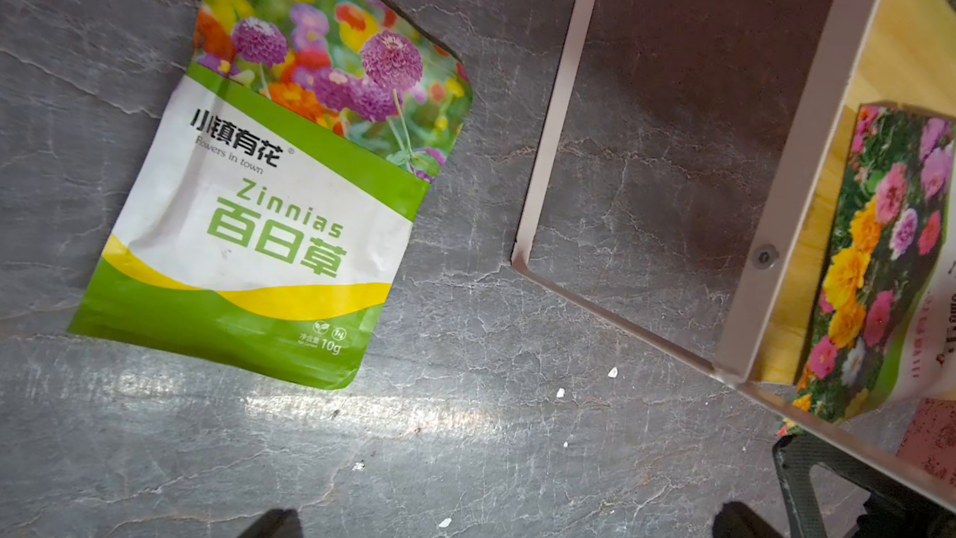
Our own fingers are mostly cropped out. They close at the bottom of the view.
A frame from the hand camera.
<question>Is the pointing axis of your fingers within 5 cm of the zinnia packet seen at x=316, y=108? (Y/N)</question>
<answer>N</answer>
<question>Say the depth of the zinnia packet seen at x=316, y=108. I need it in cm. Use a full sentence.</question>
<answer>In camera coordinates, the zinnia packet seen at x=316, y=108 has a depth of 19 cm.</answer>
